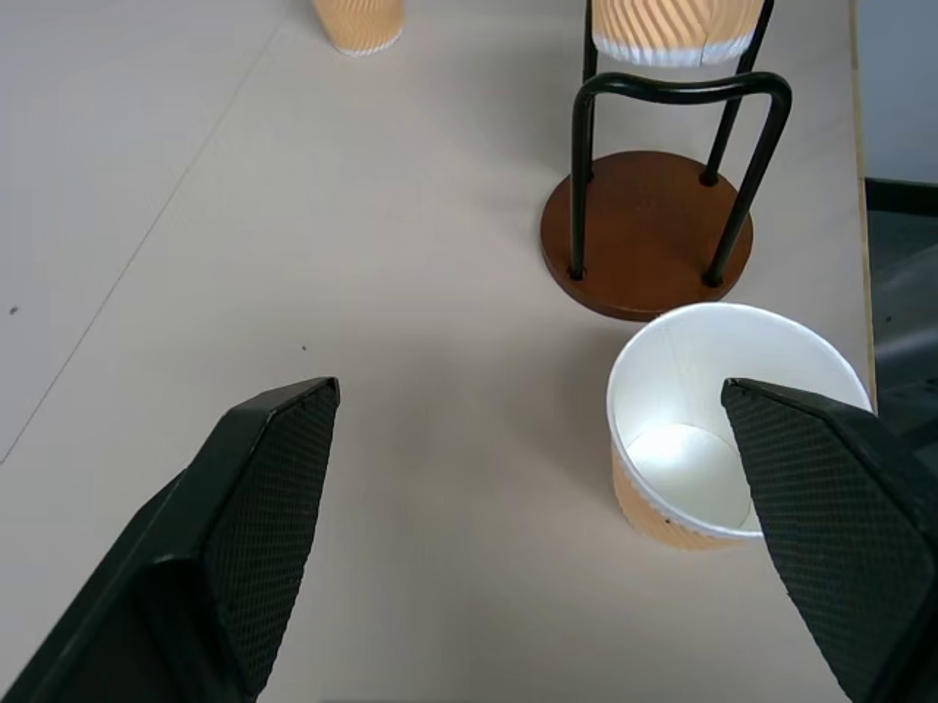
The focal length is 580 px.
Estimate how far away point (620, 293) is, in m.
0.278
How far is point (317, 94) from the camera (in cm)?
39.1
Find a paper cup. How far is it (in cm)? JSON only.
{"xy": [362, 28], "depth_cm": 38.8}
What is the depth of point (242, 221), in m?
0.346
